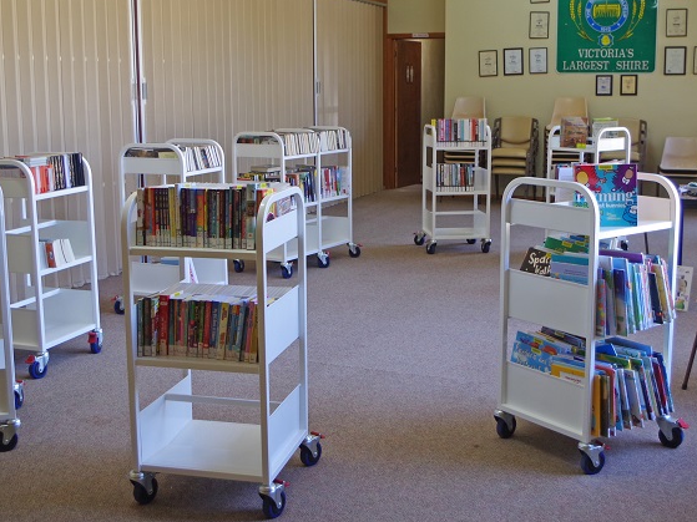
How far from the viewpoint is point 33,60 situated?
6.78 m

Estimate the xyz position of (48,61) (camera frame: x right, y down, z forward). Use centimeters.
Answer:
(-229, -152, 693)

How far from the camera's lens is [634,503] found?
3659 millimetres

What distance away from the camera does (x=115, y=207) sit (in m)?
7.77

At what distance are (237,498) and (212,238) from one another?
42.5 inches

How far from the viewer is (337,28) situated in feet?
39.6

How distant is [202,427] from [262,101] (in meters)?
6.68

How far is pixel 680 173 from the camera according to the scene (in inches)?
458

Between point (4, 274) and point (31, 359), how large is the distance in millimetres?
1251

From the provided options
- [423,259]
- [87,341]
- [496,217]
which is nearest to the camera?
[87,341]

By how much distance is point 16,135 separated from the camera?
6.68 meters

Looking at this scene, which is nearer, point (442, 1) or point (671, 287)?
point (671, 287)

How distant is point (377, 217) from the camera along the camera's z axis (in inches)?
432

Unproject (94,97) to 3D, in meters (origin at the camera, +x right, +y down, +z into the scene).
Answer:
(-2.08, -1.33, 7.42)

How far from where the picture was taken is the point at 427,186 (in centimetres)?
899

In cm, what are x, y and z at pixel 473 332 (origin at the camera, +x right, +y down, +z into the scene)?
(83, 47, 608)

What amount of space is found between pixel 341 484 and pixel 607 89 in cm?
987

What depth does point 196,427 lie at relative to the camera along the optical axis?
13.3ft

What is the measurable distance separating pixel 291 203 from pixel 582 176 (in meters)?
1.32

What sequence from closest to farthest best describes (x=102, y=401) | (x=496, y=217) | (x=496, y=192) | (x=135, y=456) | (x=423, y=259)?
(x=135, y=456) < (x=102, y=401) < (x=423, y=259) < (x=496, y=217) < (x=496, y=192)

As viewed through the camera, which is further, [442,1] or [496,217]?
[442,1]

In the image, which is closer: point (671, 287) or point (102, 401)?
point (671, 287)

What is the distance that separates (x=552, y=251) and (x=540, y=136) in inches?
354
